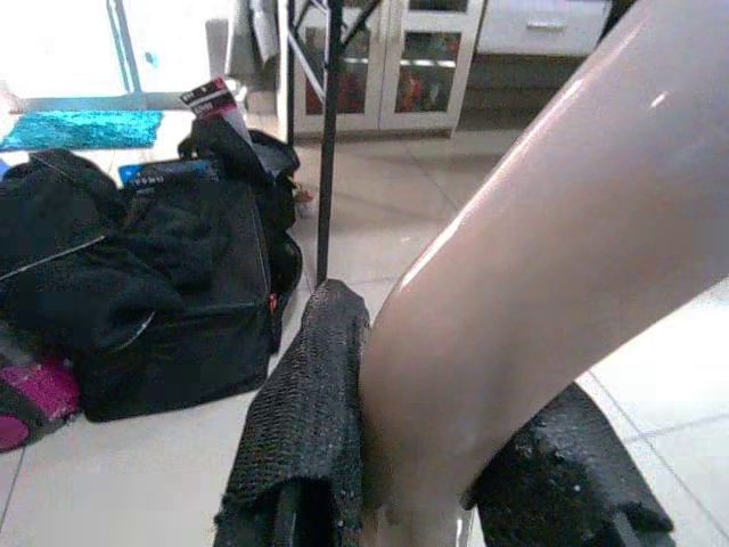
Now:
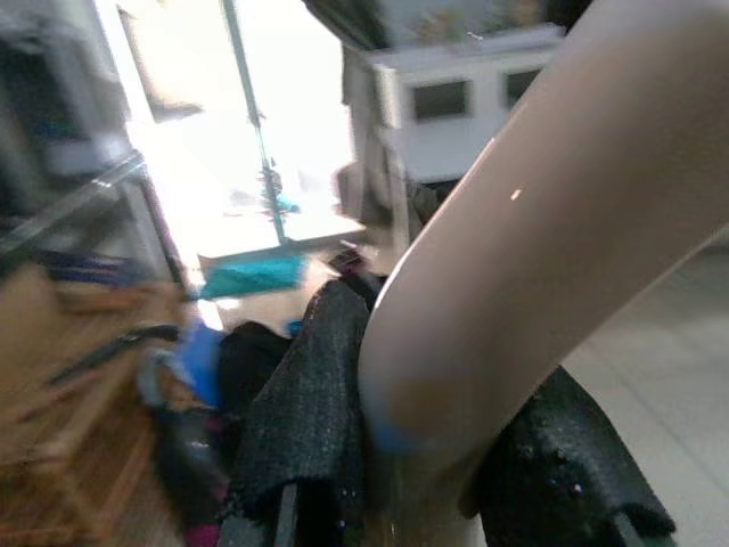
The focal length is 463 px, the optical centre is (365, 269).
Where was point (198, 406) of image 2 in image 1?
out of view
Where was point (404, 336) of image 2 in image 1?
moved
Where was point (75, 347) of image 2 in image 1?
out of view
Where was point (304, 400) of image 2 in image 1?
on the gripper
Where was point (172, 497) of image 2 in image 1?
out of view
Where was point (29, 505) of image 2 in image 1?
out of view
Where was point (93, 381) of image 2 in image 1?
out of view
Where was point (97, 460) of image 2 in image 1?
out of view
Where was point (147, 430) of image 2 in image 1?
out of view
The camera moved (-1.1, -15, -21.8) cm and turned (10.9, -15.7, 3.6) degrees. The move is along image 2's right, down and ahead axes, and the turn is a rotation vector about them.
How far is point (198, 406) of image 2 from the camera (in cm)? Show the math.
In image 1: out of view, so can't triangulate
Depth by eye ≈ 102.9 cm
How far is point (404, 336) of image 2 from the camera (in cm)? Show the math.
In image 1: it moved, so can't triangulate
Depth by eye ≈ 6.0 cm
